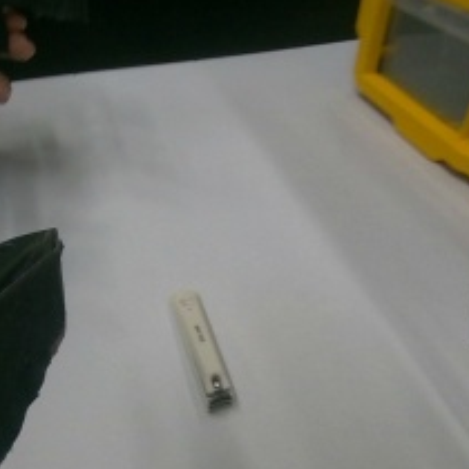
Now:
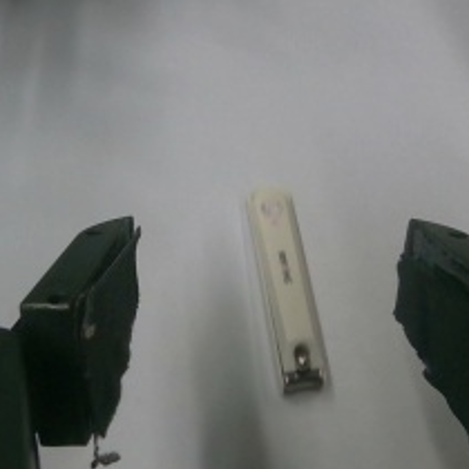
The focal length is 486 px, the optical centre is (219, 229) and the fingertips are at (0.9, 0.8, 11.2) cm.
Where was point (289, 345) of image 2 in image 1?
[207, 376]
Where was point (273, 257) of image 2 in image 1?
[191, 329]
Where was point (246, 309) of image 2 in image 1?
[178, 364]
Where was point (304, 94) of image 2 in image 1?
[201, 230]
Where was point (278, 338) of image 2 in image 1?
[199, 374]
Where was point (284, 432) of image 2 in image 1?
[210, 437]
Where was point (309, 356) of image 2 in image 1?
[221, 382]
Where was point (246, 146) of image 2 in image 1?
[166, 266]
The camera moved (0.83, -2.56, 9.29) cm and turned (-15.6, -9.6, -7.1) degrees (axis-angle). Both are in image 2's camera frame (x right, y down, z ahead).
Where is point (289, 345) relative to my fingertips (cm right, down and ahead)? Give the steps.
Same point in image 1: (207, 376)
Lens distortion: small
Without the rotation = (207, 376) rotated by (15.6, 9.6, 7.1) degrees = (278, 243)
Shift in y = 243 − 345 = -102 px
Pixels from centre = 243 − 229 = 14 px
Depth = (focal length × move down − pixels from centre × move ahead) ÷ shift = (486 × (-2.56) − 14 × 9.29) ÷ (-102) = (-1244.16 − 130.06) ÷ (-102) = -1374.22 ÷ (-102) = 13.5 cm
Right of the camera = (x − centre x) × depth ÷ focal length = (289 − 219) × 13.5 ÷ 486 = 1.9 cm
Down from the camera = (y − centre y) × depth ÷ focal length = (345 − 229) × 13.5 ÷ 486 = 3.2 cm
Offset = (right, down, depth) − fingertips = (1.9, 3.2, 13.5) − (0.9, 0.8, 11.2) = (1.0, 2.4, 2.3) cm
Would the fingertips close on that exact spot? no
